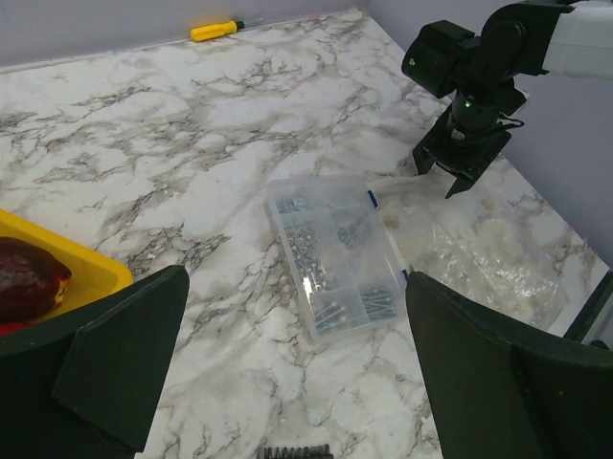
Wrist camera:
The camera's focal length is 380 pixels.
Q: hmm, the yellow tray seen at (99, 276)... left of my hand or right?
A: left
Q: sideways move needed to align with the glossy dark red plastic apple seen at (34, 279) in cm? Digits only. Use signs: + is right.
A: -22.0
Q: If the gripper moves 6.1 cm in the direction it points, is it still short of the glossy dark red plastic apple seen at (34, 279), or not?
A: Yes
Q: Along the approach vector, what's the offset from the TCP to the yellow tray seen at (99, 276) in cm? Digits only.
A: 11.0
